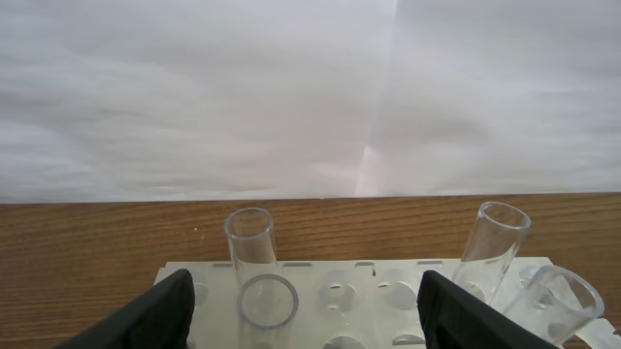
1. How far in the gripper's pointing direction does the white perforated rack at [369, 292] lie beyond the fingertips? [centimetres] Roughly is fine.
3
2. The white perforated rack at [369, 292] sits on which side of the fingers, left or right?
right
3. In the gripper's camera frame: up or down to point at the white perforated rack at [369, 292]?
down
